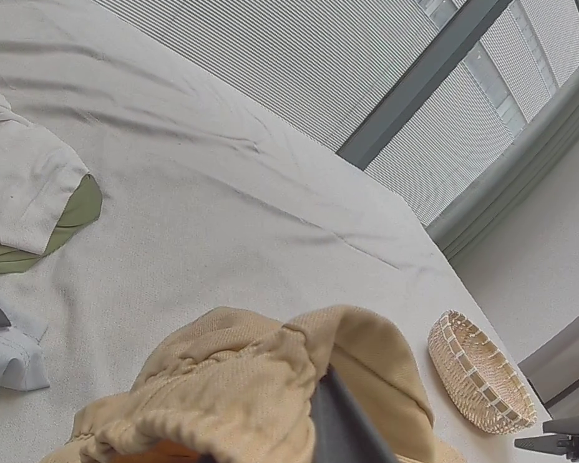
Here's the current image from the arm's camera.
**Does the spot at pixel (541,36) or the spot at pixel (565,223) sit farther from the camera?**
The spot at pixel (565,223).

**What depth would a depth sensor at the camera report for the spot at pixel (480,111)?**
Around 1.41 m.

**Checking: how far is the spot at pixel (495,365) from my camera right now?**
Around 0.63 m.

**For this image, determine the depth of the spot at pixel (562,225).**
Around 1.52 m.

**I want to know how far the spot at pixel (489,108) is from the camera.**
Around 1.41 m.

